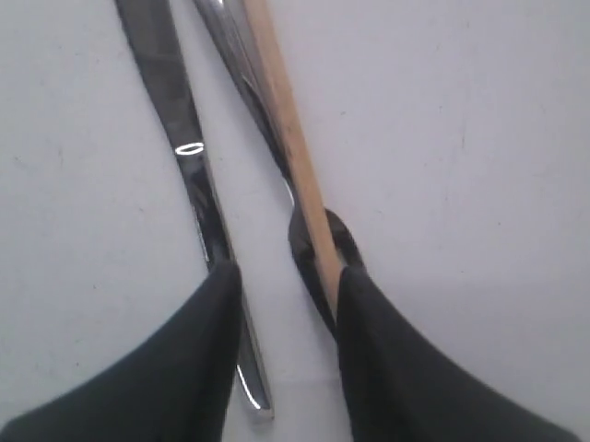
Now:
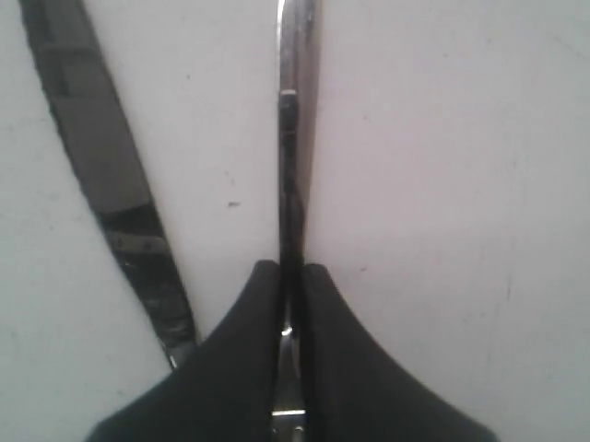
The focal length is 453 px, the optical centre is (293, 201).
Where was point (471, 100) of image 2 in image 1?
out of view
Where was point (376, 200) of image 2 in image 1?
[350, 54]
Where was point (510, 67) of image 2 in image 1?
out of view
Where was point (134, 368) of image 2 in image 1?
[156, 186]
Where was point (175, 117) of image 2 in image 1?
out of view
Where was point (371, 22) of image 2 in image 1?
out of view
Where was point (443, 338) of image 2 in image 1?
[403, 176]
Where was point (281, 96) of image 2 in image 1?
out of view
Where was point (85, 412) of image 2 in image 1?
[117, 220]
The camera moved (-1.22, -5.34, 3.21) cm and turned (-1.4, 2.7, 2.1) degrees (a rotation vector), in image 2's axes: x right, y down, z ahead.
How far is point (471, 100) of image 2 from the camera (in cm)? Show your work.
In image 1: out of view, so can't triangulate
Depth by eye ≈ 11.8 cm
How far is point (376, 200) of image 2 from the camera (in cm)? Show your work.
In image 1: (350, 54)
Lens distortion: small
With the camera's turn undone = (350, 54) rotated by (1.4, -2.7, -2.1) degrees = (323, 41)
Parallax in y = 41 - 200 = -159 px
Pixels from centre = 41 - 201 = -160 px
Depth = (focal length * move down - pixels from centre * move ahead) / parallax = (453 * (-5.34) - (-160) * 3.21) / (-159) = (-2419.02 - (-513.6)) / (-159) = -1905.42 / (-159) = 12.0 cm
